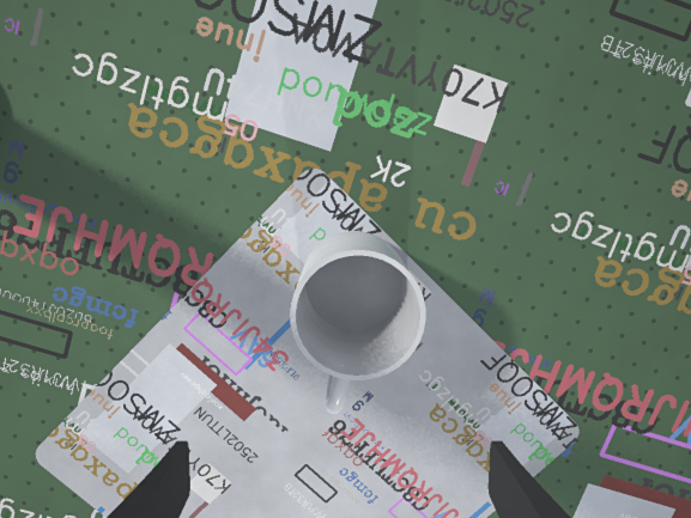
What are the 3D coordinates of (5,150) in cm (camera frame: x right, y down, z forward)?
(-23.0, -7.4, 32.5)

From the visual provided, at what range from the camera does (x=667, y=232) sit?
13.39 inches

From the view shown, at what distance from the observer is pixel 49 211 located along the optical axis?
0.33 meters

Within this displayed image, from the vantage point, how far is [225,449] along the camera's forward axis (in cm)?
36.6

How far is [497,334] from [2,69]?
38.3 centimetres

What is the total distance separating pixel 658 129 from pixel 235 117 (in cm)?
28.7

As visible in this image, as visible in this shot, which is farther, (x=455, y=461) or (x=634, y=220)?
(x=455, y=461)

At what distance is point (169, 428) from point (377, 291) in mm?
188

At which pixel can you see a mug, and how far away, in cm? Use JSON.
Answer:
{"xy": [356, 311], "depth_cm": 34.3}

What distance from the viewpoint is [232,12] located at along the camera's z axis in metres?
0.31

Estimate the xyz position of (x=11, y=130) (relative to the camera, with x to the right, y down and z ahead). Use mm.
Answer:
(-224, -86, 322)

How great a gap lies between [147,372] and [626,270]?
355 mm

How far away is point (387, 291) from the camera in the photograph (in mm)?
341

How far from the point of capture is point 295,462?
14.52 inches

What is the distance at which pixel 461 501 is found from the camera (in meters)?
0.38

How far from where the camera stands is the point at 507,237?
13.36 inches

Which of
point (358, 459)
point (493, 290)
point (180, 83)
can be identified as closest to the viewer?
point (180, 83)

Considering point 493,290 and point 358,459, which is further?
point 358,459
